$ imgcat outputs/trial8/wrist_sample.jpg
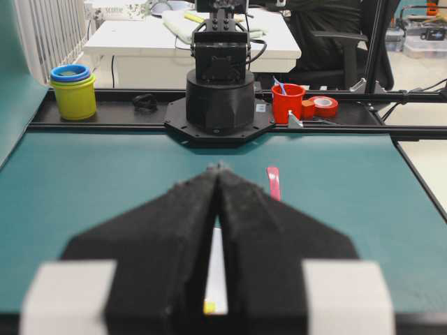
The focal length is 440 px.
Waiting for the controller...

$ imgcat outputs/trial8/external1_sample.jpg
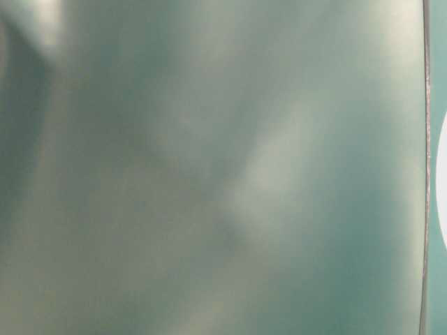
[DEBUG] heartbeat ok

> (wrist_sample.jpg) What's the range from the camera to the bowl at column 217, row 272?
around 455 mm
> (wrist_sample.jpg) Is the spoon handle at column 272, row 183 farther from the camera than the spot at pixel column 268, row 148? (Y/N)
N
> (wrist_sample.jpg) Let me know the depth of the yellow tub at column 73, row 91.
around 815 mm
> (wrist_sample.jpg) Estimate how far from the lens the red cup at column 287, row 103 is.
around 819 mm
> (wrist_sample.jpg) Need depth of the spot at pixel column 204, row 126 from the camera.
around 766 mm
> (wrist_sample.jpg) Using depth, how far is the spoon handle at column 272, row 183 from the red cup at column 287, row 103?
around 261 mm
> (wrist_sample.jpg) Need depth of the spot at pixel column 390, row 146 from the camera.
around 763 mm
